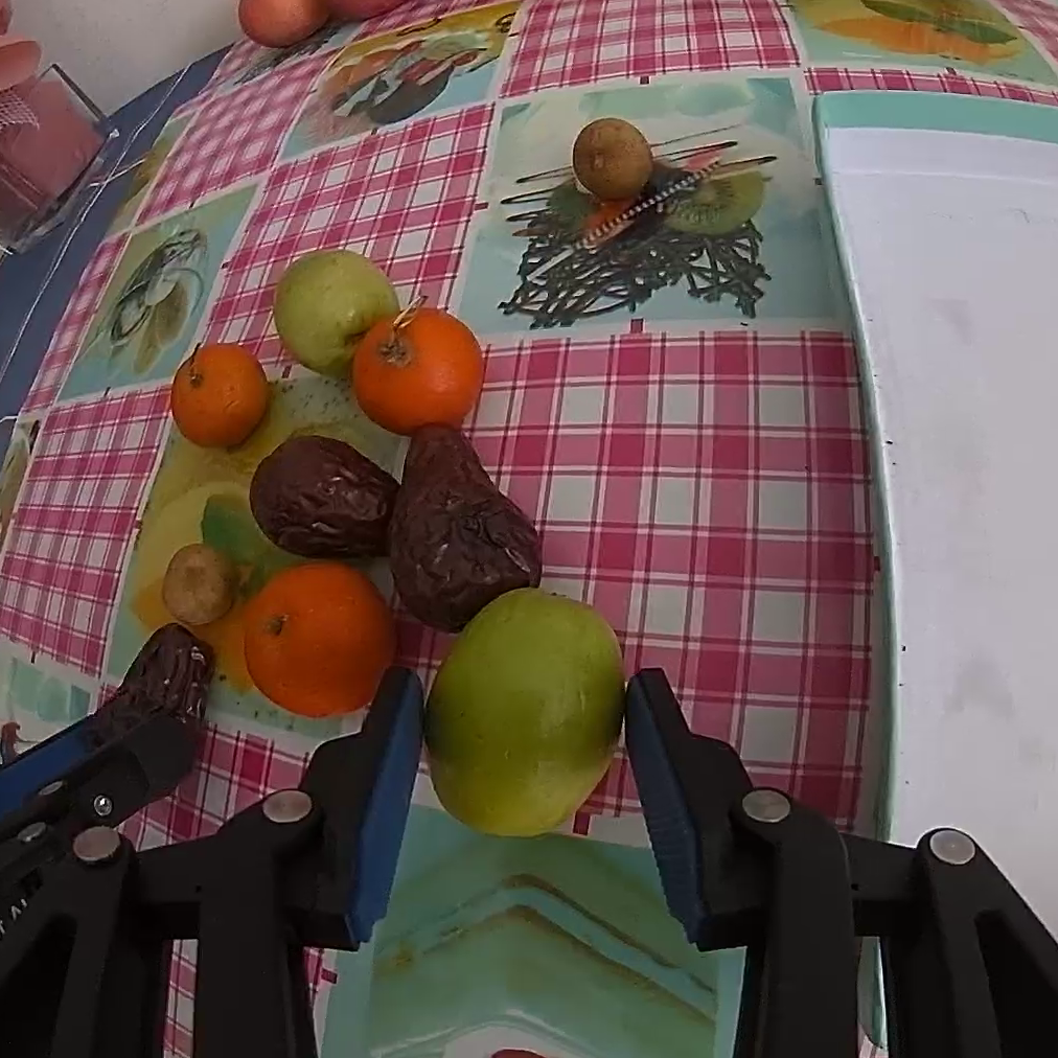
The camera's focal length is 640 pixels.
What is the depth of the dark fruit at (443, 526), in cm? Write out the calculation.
Real size ≈ 2.9 cm
Opposite edges: (389, 557), (502, 494)
Size in the image = sqrt((502 - 389)^2 + (557 - 494)^2) = 129 px
Distance from the camera = focal length * real size / size in the image = 640 * 2.9 / 129 = 14.4 cm
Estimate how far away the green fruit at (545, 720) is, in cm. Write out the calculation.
Real size ≈ 3.5 cm
Opposite edges: (431, 688), (615, 740)
Size in the image = sqrt((615 - 431)^2 + (740 - 688)^2) = 191 px
Distance from the camera = focal length * real size / size in the image = 640 * 3.5 / 191 = 11.7 cm
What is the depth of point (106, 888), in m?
0.06
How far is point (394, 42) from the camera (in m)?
0.27
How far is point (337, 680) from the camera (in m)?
0.14
